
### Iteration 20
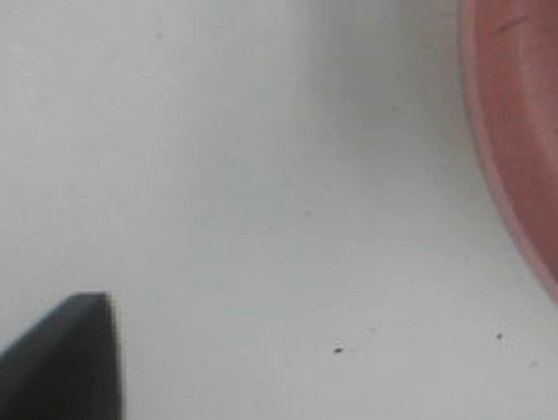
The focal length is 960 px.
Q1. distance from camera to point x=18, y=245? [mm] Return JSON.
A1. {"estimate_mm": 234}

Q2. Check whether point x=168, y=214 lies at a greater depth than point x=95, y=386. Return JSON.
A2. {"estimate": true}

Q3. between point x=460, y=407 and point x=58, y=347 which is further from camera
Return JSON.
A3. {"estimate": "point x=460, y=407"}

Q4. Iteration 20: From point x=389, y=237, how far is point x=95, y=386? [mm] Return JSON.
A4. {"estimate_mm": 118}

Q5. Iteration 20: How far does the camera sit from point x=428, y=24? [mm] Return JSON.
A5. {"estimate_mm": 220}


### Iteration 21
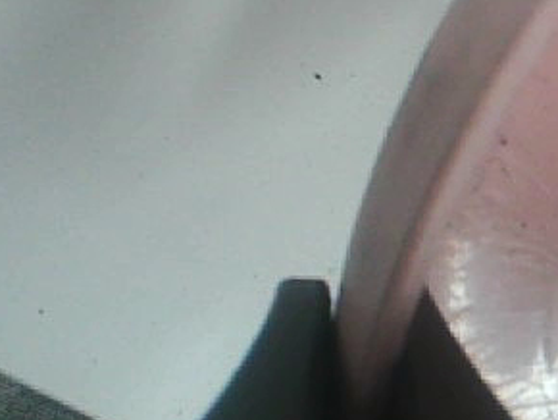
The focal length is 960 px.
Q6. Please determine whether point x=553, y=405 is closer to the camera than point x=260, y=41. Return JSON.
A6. {"estimate": true}


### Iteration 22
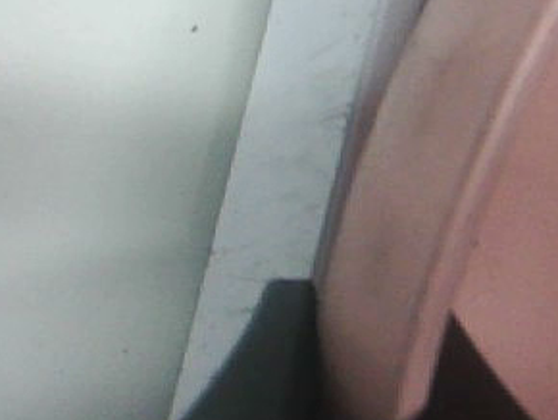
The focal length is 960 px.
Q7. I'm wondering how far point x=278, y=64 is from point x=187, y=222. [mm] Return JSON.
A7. {"estimate_mm": 45}

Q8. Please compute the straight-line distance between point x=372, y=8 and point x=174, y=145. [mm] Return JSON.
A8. {"estimate_mm": 57}

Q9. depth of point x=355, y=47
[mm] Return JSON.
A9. {"estimate_mm": 135}

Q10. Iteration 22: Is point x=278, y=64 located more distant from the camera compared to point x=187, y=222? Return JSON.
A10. {"estimate": false}


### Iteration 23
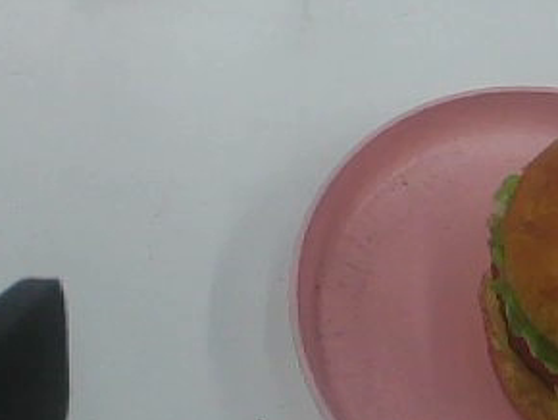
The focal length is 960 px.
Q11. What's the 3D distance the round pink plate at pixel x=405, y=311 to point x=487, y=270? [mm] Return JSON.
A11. {"estimate_mm": 42}

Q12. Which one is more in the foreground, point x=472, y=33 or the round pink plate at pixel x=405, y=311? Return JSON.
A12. {"estimate": "round pink plate at pixel x=405, y=311"}

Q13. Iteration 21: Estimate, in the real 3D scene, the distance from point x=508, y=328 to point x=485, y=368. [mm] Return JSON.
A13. {"estimate_mm": 6}

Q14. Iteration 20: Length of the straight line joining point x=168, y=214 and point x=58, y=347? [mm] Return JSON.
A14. {"estimate_mm": 121}


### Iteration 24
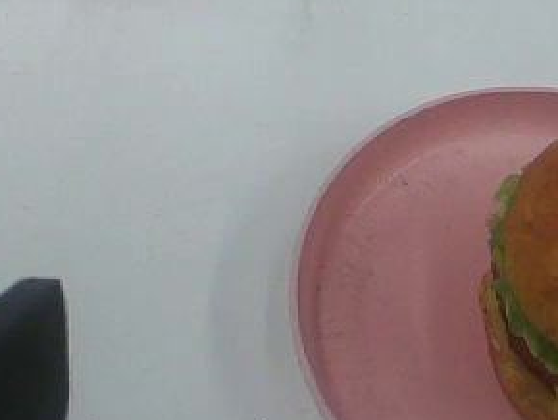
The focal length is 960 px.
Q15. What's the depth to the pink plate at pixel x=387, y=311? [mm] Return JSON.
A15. {"estimate_mm": 393}

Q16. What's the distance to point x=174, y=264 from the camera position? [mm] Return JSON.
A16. {"estimate_mm": 422}

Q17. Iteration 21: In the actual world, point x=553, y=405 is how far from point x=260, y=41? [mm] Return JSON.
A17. {"estimate_mm": 118}

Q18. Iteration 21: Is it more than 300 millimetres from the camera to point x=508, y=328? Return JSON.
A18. {"estimate": false}

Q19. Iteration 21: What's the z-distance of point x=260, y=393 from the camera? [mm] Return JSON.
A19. {"estimate_mm": 91}

